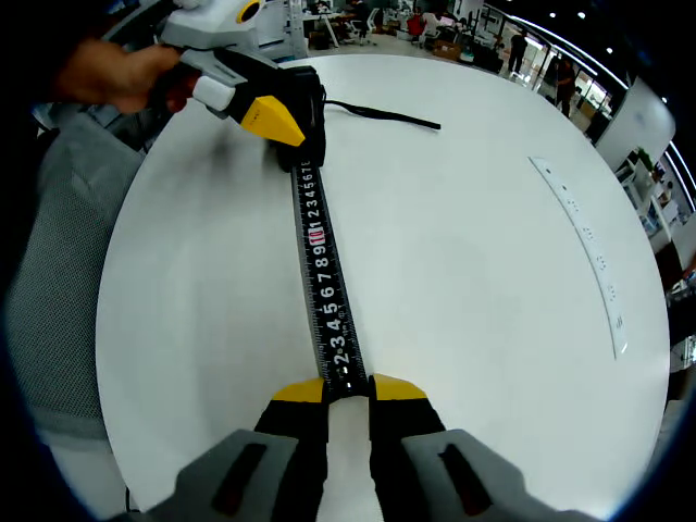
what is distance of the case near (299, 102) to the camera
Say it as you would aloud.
Fourteen centimetres.
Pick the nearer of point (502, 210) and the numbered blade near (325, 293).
The numbered blade near (325, 293).
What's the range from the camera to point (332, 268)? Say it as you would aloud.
Thirteen centimetres.
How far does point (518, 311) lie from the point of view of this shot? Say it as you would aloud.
Fourteen centimetres.
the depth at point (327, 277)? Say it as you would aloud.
Thirteen centimetres.
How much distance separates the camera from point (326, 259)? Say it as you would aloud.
Fourteen centimetres.
